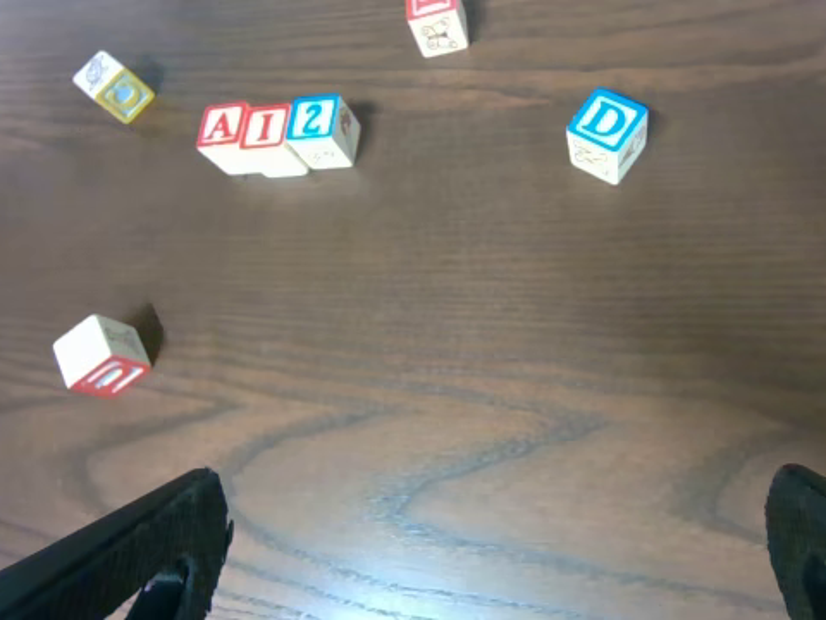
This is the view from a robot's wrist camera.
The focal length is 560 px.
Input: From which side should air be blown at the block at [606, 130] to move it toward the photo's middle, right or left?
1. right
2. left
Output: 1
Input: If the camera had to face away from the block at [606, 130], which way would it rotate, right or left?
1. left
2. right
Output: 1
